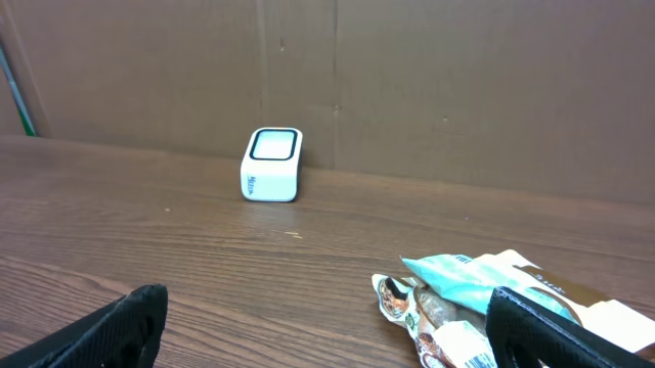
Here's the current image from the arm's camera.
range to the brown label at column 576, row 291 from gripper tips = 36.6 centimetres
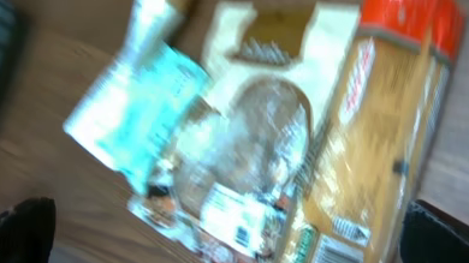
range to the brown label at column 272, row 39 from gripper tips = 25.5 centimetres
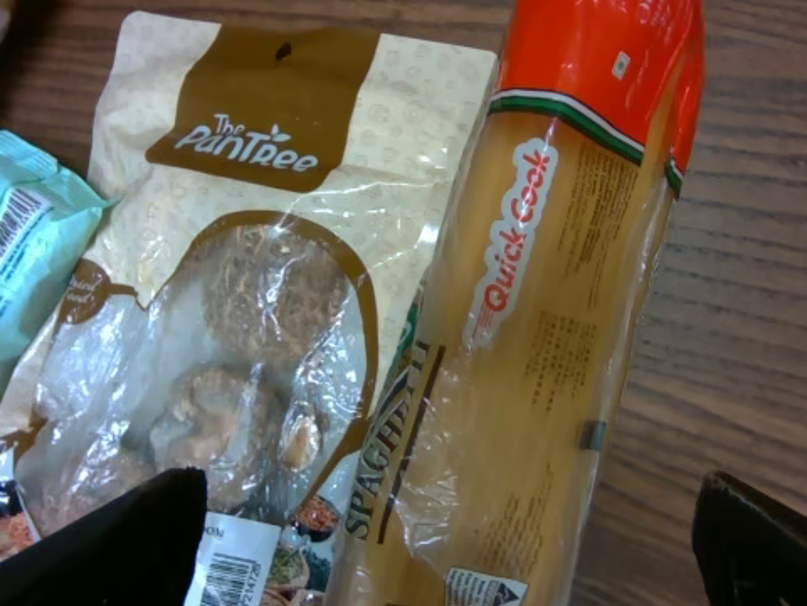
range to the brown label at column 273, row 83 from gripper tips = 15.7 centimetres
